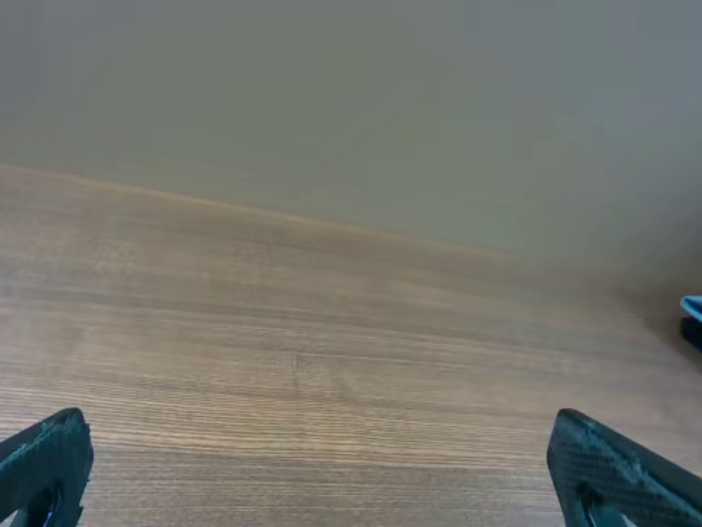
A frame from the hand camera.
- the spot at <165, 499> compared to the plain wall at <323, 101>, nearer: spot at <165, 499>
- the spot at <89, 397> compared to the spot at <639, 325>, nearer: spot at <89, 397>
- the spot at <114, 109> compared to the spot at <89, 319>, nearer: spot at <89, 319>
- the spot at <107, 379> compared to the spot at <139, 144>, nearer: spot at <107, 379>
